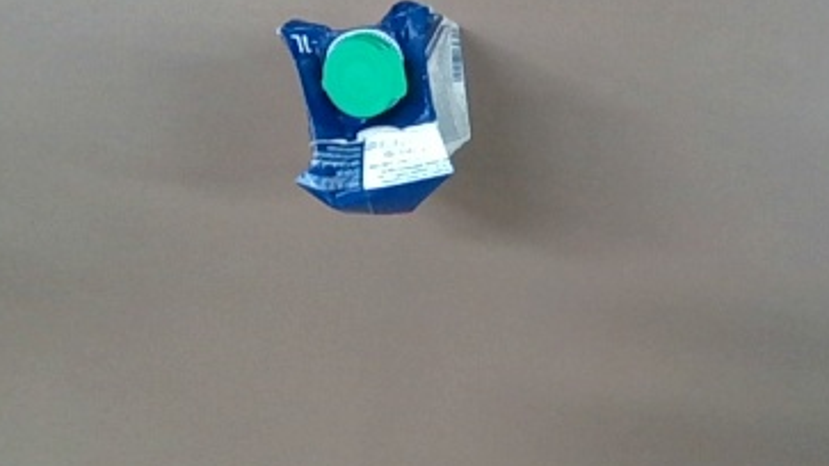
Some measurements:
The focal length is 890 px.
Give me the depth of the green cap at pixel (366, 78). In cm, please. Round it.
34 cm
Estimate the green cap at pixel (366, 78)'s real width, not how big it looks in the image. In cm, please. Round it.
3 cm
